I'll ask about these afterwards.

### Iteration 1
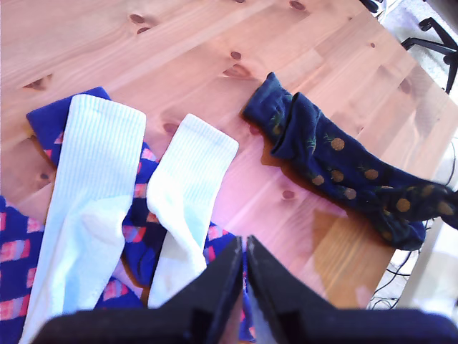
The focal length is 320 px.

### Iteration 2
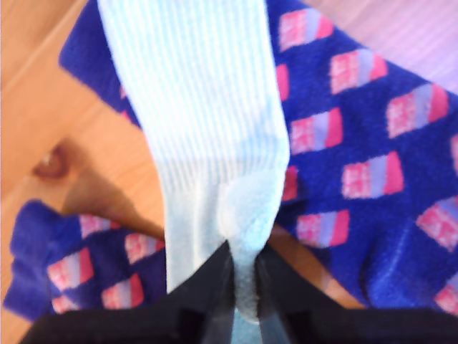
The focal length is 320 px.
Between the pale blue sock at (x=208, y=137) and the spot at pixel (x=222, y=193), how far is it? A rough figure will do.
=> 26 mm
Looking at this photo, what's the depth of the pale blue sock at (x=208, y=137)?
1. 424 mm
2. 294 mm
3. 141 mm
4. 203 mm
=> 3
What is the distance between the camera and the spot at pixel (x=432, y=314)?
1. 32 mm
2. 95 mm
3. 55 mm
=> 3
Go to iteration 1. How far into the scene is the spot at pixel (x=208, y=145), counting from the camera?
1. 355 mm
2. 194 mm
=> 1
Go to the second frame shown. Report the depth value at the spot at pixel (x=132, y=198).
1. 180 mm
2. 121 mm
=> 1
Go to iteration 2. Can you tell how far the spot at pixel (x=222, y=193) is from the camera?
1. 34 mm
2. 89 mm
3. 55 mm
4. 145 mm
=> 4
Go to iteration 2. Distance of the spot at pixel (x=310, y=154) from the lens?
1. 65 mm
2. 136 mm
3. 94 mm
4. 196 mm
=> 2
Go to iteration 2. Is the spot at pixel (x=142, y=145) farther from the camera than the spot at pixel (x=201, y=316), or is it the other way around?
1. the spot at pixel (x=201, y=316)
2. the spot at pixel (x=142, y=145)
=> 2
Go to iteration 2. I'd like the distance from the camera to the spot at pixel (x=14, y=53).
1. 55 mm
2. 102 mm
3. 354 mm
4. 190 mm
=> 4
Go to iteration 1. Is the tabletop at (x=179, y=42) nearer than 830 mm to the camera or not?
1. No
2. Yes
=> 2
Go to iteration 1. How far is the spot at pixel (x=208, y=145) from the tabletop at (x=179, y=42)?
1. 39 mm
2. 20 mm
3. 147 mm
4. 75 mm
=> 3
